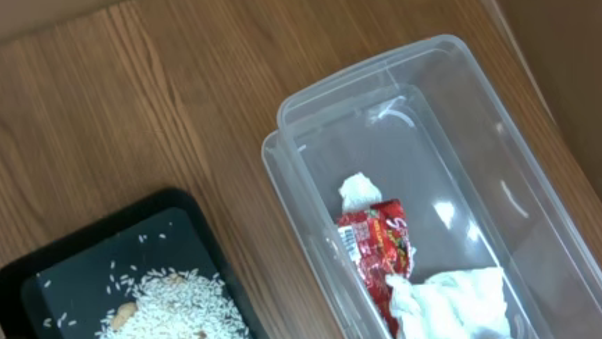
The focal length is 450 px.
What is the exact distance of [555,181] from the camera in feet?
1.738

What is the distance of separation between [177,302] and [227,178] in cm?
12.8

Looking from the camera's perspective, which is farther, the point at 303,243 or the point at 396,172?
the point at 396,172

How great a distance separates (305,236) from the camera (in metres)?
0.444

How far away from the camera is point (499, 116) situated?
0.409 m

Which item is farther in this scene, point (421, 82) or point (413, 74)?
point (421, 82)

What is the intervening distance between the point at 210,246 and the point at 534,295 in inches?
12.78

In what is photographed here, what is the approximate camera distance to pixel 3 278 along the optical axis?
0.357 metres

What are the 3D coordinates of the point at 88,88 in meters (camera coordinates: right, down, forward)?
(-0.211, -0.081, 0.435)

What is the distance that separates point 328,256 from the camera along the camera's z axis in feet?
1.339

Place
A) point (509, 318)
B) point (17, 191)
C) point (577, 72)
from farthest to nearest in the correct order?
point (577, 72) > point (509, 318) > point (17, 191)

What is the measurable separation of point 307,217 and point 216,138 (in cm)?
12.2

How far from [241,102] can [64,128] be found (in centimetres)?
17.6

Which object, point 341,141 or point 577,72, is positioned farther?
point 577,72

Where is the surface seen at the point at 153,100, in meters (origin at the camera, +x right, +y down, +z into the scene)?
(-0.149, -0.069, 0.448)

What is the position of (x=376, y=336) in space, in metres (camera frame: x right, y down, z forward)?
(0.059, 0.134, 0.358)

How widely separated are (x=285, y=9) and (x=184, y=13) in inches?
4.40

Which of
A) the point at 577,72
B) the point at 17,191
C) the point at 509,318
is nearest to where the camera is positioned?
the point at 17,191

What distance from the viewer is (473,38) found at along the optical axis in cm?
56.1

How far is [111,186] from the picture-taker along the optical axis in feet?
1.355

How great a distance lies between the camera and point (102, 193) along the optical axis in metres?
0.409

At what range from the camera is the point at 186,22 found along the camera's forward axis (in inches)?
18.98

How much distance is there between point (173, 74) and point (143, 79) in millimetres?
30
